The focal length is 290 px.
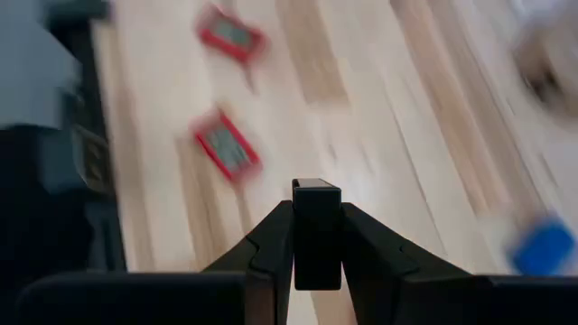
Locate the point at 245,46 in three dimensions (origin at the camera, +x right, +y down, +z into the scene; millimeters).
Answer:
(-45, -118, 293)

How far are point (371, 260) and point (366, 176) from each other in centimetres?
22.0

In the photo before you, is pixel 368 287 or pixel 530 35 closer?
pixel 368 287

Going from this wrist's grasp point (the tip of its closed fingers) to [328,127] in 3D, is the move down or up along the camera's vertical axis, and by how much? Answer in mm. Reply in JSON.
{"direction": "up", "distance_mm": 55}

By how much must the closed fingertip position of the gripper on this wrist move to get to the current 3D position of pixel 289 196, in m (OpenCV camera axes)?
(-0.011, 0.011, 0.163)

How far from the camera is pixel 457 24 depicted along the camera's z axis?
34.8 cm

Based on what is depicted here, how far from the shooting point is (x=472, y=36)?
0.346 m

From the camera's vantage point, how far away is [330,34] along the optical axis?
32.4 centimetres

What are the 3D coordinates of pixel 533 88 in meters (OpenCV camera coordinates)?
(0.275, -0.086, 0.328)

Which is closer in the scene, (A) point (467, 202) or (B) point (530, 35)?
(A) point (467, 202)

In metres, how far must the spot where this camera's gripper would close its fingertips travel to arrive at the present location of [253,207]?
0.163

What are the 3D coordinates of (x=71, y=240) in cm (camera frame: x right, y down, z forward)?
(-18.2, 6.4, 24.2)

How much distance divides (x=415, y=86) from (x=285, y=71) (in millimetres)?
143

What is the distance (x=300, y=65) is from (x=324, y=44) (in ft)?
0.128

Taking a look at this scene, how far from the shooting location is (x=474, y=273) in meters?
0.273

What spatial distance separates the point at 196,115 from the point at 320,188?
21.6 cm

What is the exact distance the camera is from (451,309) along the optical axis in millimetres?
43

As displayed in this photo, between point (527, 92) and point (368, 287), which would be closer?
point (368, 287)

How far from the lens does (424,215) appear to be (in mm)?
282

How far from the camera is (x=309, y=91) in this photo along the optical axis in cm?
30.2

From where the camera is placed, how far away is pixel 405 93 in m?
0.315

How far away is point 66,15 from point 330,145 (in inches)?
11.31

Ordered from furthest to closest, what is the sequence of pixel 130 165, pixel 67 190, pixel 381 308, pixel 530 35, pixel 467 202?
1. pixel 530 35
2. pixel 467 202
3. pixel 130 165
4. pixel 67 190
5. pixel 381 308

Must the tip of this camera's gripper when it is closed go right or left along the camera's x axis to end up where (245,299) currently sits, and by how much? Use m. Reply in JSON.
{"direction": "left", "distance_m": 0.016}

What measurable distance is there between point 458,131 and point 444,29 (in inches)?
5.08

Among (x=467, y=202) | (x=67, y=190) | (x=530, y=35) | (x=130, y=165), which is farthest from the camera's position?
(x=530, y=35)

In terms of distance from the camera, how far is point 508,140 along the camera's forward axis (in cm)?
31.5
